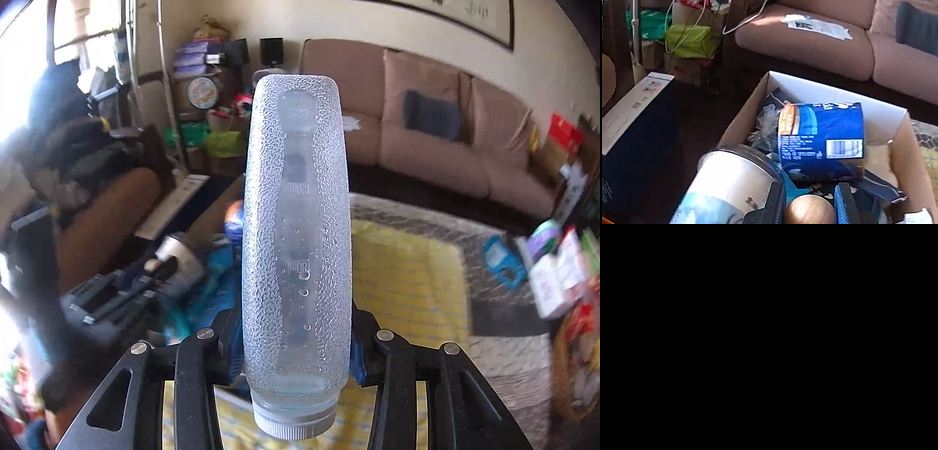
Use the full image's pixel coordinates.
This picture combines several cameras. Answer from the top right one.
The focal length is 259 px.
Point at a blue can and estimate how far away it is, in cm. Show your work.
Pixel: (822, 141)
Edge pixels: (778, 143), (864, 140)
Span in pixels = √((864 − 778)² + (143 − 140)²) = 86 px
Actual span ≈ 9.7 cm
Depth = focal length × actual span ÷ span in pixels = 259 × 9.7 ÷ 86 = 29.2 cm
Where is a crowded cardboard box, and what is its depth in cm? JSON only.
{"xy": [908, 123], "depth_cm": 40.3}
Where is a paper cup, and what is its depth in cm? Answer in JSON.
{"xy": [719, 194], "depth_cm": 16.4}
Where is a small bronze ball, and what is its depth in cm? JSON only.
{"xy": [810, 220], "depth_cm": 9.9}
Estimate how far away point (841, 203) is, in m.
0.103
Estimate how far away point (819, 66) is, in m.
1.041
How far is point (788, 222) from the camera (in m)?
0.102
